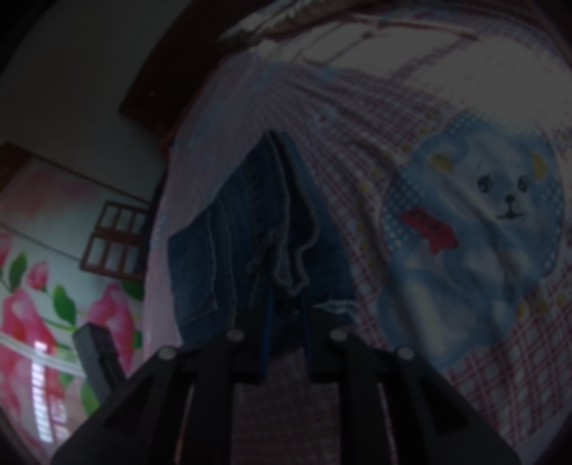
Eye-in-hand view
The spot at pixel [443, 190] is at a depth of 11.2 centimeters.
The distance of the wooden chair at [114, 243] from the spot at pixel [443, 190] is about 172.0 centimeters.
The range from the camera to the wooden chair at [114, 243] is 121.8 centimeters.
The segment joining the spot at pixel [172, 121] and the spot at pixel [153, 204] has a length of 69.6 centimeters.
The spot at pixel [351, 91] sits 20.6 centimeters from the camera.
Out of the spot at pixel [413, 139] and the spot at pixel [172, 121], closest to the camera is the spot at pixel [413, 139].
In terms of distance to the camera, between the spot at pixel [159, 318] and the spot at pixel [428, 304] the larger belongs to the spot at pixel [159, 318].
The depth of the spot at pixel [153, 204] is 136.2 centimeters.
